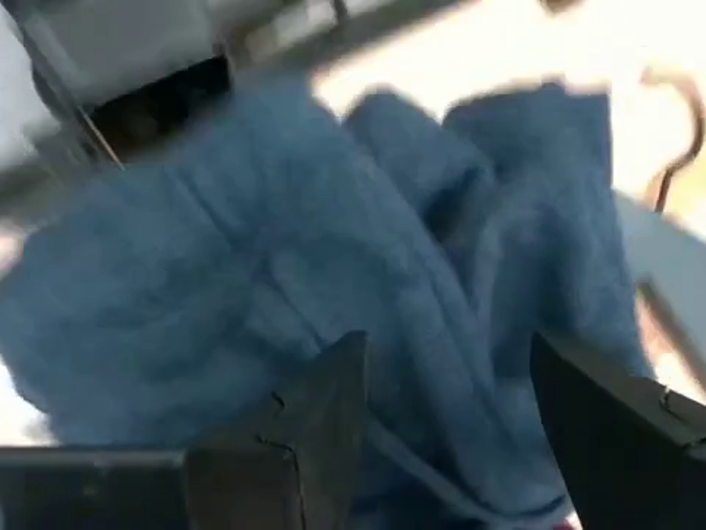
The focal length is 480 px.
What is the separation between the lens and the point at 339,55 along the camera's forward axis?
0.621 ft

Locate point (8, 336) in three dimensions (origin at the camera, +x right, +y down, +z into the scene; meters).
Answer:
(-0.067, 0.014, 0.100)

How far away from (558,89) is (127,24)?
124mm

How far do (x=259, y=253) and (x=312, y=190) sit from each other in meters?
0.019

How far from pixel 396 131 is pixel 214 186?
2.21 inches

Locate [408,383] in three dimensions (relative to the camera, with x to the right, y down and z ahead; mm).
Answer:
(12, 25, 99)

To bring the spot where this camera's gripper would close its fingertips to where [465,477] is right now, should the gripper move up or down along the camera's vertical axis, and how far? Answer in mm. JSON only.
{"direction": "down", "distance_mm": 23}

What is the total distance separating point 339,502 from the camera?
0.258 feet

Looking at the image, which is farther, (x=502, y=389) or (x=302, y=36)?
(x=302, y=36)

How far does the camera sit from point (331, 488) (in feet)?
0.245

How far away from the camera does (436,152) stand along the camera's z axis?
0.138 m

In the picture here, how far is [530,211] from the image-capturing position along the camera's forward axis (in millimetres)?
118

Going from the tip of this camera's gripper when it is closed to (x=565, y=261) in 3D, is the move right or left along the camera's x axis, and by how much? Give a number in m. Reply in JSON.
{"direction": "right", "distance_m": 0.034}

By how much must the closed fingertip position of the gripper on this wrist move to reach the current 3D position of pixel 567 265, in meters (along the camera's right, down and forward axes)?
(0.035, -0.019, 0.013)

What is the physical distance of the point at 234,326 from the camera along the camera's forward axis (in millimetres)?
109

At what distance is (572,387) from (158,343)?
0.084 meters

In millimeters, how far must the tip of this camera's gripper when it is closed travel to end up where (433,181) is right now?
50

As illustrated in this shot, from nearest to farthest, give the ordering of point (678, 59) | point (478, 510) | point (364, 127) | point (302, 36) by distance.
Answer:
point (478, 510)
point (364, 127)
point (302, 36)
point (678, 59)

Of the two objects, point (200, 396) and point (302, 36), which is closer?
point (200, 396)

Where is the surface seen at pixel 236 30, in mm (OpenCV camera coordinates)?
(-43, -87, 180)

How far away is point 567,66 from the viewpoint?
21.4cm

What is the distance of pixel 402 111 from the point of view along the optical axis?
0.142 metres

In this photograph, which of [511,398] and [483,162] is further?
[483,162]

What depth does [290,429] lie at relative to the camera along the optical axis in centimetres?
6.4

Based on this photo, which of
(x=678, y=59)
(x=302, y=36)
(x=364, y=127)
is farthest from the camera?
(x=678, y=59)

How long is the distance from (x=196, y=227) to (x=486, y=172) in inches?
3.13
